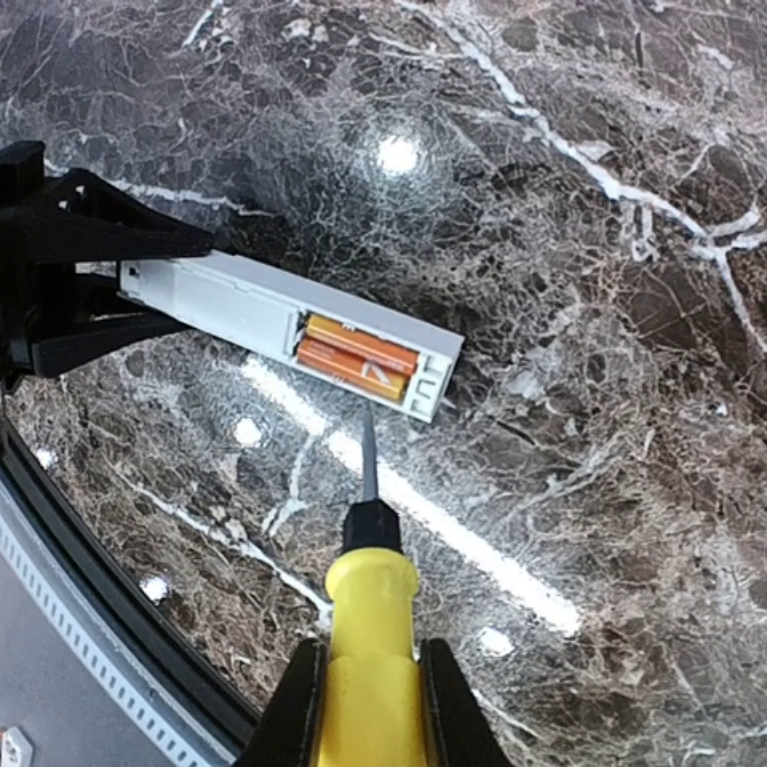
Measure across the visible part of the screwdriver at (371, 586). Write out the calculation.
Physical size ≈ 1.8 cm
Edges: (326, 586), (417, 586)
Apparent size = 417 − 326 = 91 px
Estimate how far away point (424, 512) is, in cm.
22.9
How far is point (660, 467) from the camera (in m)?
0.187
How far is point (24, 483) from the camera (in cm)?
36.2
